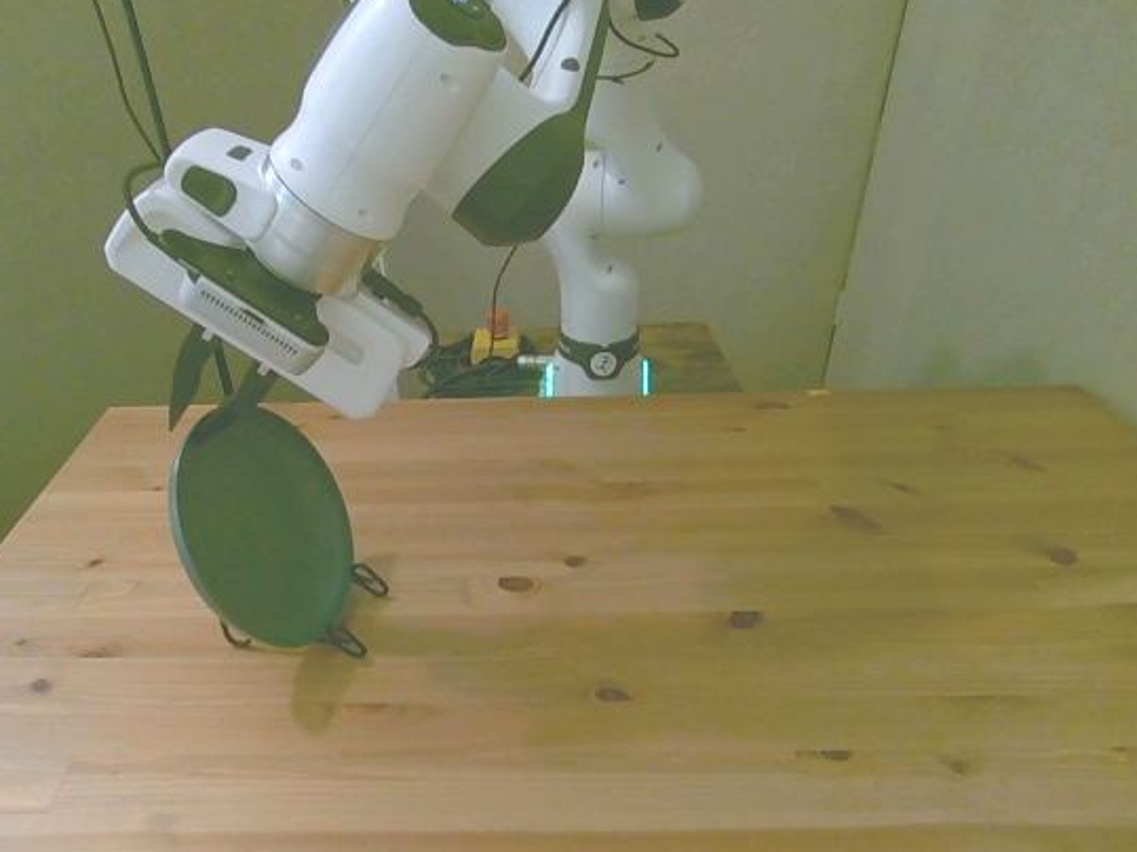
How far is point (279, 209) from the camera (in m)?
0.47
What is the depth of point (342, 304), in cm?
52.3
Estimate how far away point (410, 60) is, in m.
0.42
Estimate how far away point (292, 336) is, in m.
0.54
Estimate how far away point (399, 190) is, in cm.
46.8
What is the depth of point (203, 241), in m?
0.51
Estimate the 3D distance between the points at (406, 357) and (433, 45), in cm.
20.0
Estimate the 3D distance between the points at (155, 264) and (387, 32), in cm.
21.0
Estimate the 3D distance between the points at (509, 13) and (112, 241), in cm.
35.8
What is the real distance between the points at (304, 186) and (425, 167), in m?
0.07
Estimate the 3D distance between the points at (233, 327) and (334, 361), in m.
0.07
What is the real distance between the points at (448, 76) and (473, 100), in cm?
2.5
